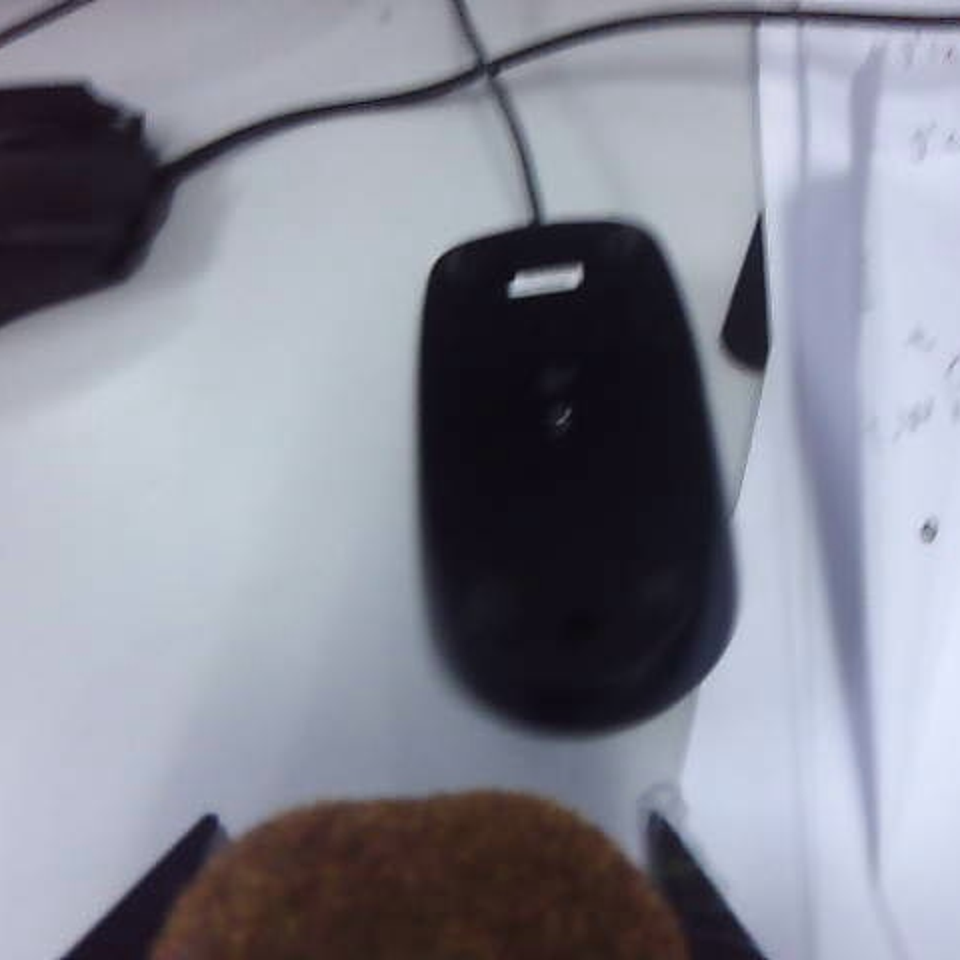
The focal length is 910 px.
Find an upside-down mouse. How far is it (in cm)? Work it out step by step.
Pixel: (575, 471)
Endpoints: (420, 494), (718, 464)
Apparent size = √((718 - 420)² + (494 - 464)²) = 300 px
True size ≈ 5.3 cm
Depth = focal length × true size / apparent size = 910 × 5.3 / 300 = 16.1 cm
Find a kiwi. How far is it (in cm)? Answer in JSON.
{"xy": [419, 879], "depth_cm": 7.2}
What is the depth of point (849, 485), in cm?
18.5
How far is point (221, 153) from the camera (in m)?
0.256
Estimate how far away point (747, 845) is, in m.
0.157
